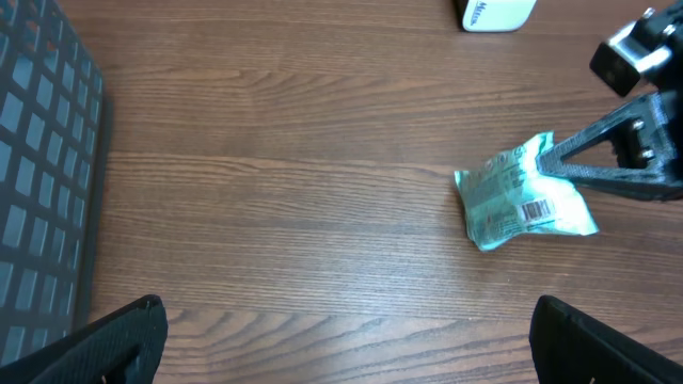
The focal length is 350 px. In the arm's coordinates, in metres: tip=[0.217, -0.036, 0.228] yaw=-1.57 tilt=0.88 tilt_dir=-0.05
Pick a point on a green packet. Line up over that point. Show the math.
Green packet: at (520, 202)
Where the gripper would land: (324, 338)
Gap right in the picture ≈ 0.151 m
Gap up in the picture ≈ 0.099 m
Picture right, in the arm's axes = (cos(yaw), sin(yaw)) = (cos(-1.57), sin(-1.57)) = (0.001, -1.000)
Picture up, in the arm's axes = (-sin(yaw), cos(yaw)) = (1.000, 0.001)
Move = gap right × picture right + gap up × picture up = 0.151 × (0.001, -1.000) + 0.099 × (1.000, 0.001) = (0.099, -0.151) m
Target = tip + move = (0.217, -0.036) + (0.099, -0.151) = (0.316, -0.187) m
Length of the move = √(0.099² + (-0.151)²) = 0.181 m
Already lined up (within 0.02 m)? 0.181 ≥ 0.02, so no
